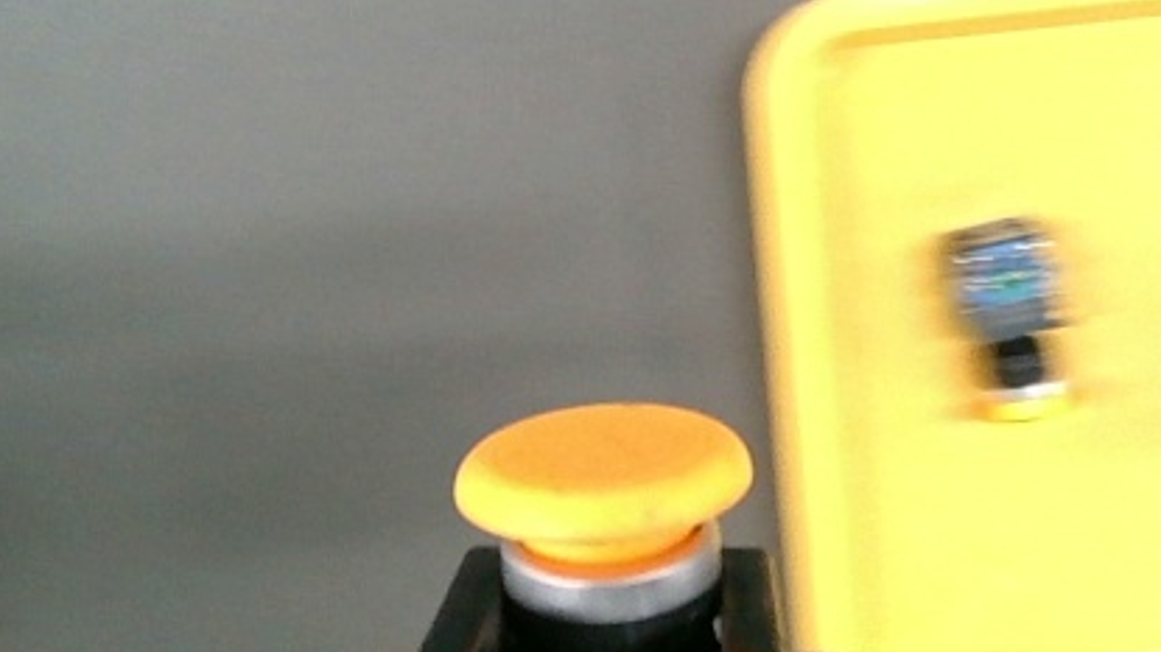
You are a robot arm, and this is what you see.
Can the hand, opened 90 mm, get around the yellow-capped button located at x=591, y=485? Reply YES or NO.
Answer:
YES
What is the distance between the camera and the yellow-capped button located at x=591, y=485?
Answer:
From the lens, the yellow-capped button located at x=591, y=485 is about 135 mm away.
